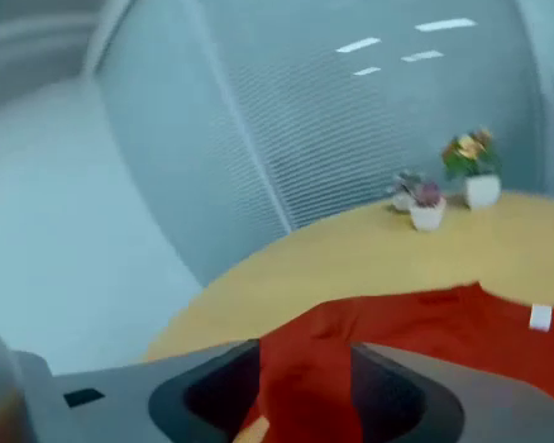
[INFO] the spot at (326, 296) range from camera: 0.25 m
[INFO] the spot at (286, 115) distance to camera: 0.69 m
[INFO] point-to-point distance the spot at (219, 113)–the spot at (158, 223): 1.02 m
[INFO] distance from the spot at (211, 268) to the spot at (326, 296): 1.26 m
[INFO] the spot at (213, 360) vs the spot at (186, 248) farther: the spot at (186, 248)
[INFO] point-to-point distance the spot at (213, 360)–the spot at (186, 248): 1.47 m
[INFO] depth of the spot at (158, 223): 1.40 m
[INFO] the spot at (211, 268) distance to camera: 1.36 m
